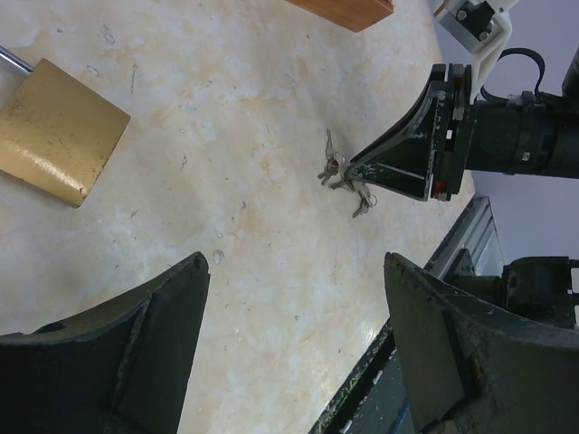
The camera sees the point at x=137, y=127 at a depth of twenty centimetres.
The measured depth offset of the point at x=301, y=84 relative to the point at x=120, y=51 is twelve centimetres.
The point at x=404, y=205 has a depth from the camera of forty-five centimetres.
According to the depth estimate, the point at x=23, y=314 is sixteen centimetres from the camera.
